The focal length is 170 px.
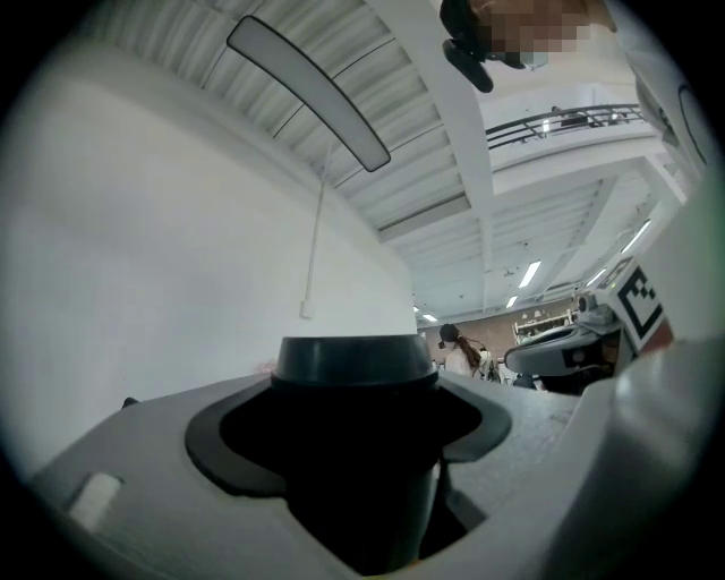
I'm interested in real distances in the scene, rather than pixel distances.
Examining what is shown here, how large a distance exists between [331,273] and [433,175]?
1340 millimetres

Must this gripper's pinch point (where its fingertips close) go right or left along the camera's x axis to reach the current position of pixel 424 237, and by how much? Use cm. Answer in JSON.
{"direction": "right", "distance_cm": 91.7}

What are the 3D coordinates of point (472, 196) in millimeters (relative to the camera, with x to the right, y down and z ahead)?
(1088, -859, 1328)

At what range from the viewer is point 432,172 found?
1.359 metres

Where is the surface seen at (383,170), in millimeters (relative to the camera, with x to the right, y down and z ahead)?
(233, -1075, 1385)

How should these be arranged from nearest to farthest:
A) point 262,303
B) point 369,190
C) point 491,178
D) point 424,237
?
point 262,303
point 491,178
point 369,190
point 424,237

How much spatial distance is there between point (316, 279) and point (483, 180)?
1625mm

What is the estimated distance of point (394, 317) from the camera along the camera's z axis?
191.9 cm

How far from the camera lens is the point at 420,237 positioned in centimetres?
225.1

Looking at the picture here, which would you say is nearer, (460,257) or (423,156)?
(423,156)

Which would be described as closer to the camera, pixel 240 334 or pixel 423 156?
pixel 240 334

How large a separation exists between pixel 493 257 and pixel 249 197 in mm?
3510

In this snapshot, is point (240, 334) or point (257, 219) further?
point (257, 219)

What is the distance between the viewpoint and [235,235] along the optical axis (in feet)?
2.332

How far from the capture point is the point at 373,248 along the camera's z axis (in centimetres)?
192.8

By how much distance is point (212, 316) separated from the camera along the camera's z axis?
0.560 m

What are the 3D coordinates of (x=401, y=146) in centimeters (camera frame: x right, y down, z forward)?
(36.0, -116.7, 116.0)

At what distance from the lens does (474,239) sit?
2230 millimetres

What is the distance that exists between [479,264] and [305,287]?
10.665 feet

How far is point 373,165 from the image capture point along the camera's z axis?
1.017m

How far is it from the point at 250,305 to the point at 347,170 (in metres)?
1.406

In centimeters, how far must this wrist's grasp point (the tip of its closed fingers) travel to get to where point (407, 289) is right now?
254.9

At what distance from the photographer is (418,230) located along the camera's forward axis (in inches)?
73.49

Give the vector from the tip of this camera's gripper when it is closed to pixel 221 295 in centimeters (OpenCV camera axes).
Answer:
(-58.8, -1.8, 50.0)

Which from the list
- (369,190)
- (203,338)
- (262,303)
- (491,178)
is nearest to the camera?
(203,338)

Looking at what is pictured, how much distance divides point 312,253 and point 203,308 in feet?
2.393

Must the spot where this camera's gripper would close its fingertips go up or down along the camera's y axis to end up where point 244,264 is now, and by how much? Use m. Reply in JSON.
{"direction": "up", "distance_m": 0.161}
